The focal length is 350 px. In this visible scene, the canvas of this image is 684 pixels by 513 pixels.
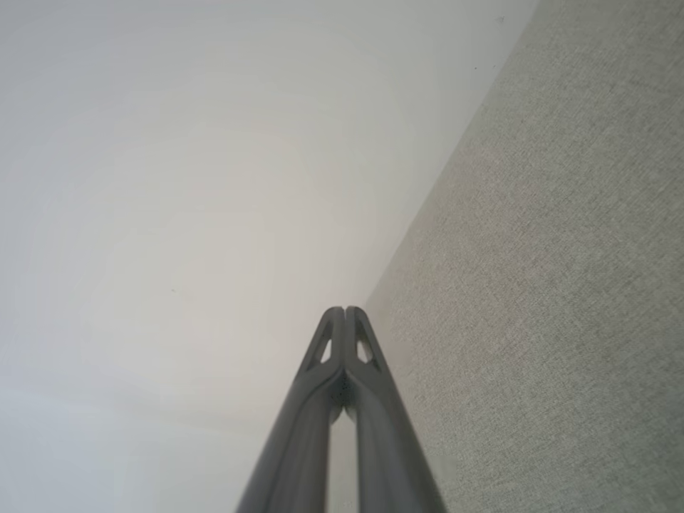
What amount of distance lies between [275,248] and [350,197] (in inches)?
6.91

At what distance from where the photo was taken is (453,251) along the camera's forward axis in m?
0.279

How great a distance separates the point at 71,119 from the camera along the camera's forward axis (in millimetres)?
517

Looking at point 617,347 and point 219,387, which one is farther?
point 219,387

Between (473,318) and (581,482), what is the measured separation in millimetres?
108

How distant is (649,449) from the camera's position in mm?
118

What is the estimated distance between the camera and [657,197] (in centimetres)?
14.3

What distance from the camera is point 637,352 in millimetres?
132

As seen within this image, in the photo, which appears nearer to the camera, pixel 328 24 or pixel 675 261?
pixel 675 261

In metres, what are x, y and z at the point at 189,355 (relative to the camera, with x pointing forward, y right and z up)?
(0.808, -0.359, -0.233)

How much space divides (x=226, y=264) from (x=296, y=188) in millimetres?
213

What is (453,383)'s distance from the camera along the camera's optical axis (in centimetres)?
22.8

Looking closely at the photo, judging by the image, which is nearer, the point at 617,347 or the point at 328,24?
the point at 617,347

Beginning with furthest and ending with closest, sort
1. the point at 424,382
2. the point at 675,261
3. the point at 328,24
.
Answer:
the point at 328,24
the point at 424,382
the point at 675,261

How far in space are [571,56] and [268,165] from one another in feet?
1.539

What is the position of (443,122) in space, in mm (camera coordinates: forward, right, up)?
(578, 163, 215)

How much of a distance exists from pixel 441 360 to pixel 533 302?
0.283 ft

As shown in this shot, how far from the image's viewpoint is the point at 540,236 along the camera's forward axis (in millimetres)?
196

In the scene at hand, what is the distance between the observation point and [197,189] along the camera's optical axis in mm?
621

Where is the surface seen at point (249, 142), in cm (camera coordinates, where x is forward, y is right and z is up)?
(58.6, -15.0, 18.4)

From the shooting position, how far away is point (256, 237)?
671 millimetres

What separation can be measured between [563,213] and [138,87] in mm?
591

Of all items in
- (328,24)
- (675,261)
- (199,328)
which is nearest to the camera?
(675,261)
